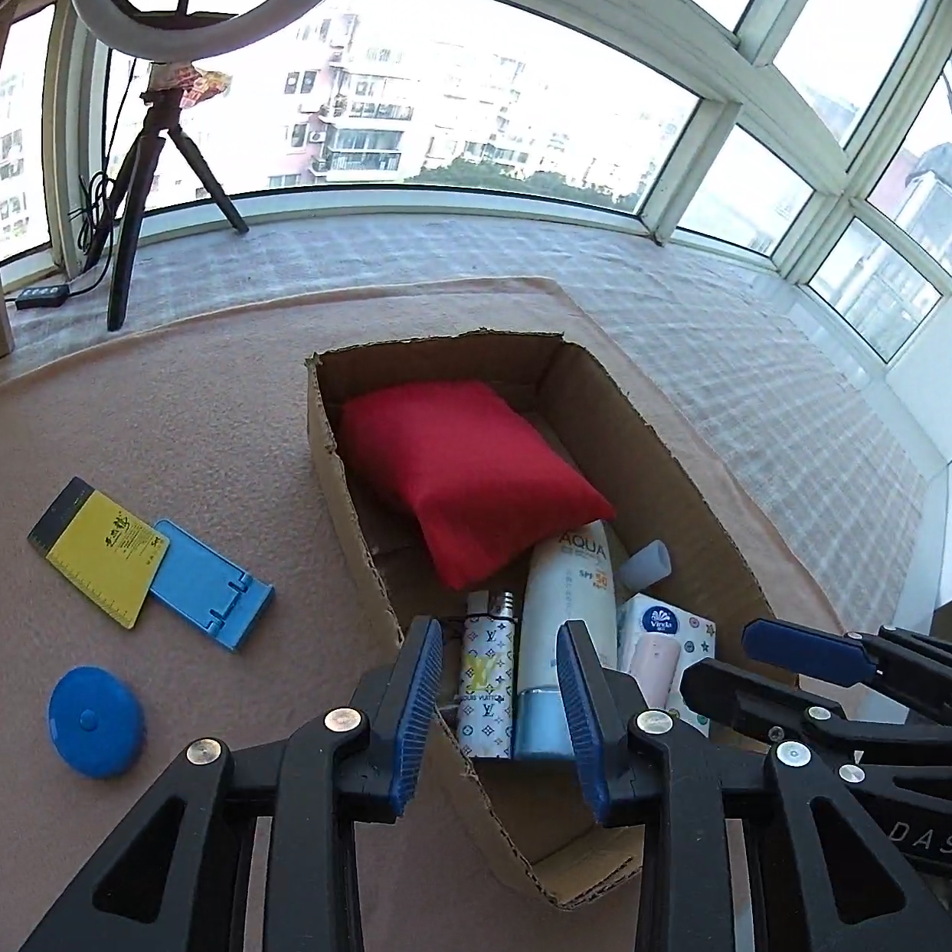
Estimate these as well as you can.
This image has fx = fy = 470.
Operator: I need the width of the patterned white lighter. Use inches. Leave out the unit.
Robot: 0.9
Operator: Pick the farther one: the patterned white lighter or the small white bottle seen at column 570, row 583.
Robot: small white bottle
